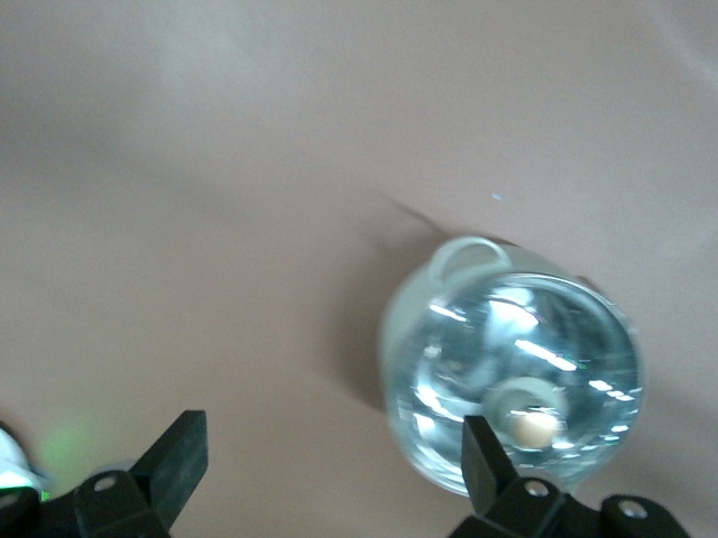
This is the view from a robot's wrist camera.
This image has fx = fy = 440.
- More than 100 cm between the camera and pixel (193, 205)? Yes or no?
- No.
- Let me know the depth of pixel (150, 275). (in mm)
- Approximately 531 mm.
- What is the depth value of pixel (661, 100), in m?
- Approximately 0.474 m.
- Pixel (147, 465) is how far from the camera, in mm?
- Approximately 116 mm.
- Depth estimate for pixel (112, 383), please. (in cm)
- Approximately 56.7 cm.
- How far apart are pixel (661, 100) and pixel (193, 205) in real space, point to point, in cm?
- Approximately 54.0 cm.
